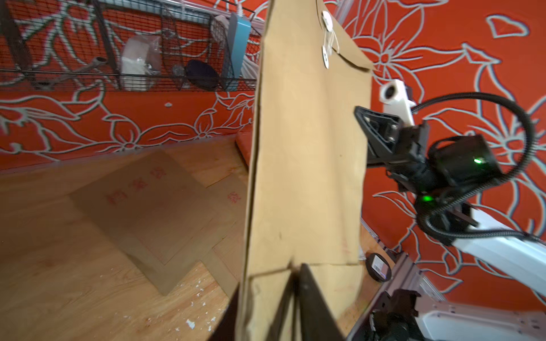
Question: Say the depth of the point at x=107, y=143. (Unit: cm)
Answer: Maybe 55.7 centimeters.

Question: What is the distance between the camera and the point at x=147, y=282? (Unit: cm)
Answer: It's 40.8 centimeters away.

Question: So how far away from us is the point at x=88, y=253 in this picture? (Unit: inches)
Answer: Maybe 15.9 inches.

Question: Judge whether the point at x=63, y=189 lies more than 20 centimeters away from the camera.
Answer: yes

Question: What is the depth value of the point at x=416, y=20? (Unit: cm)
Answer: Looks like 56.6 centimeters.

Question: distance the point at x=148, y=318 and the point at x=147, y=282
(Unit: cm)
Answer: The distance is about 6.3 centimeters.

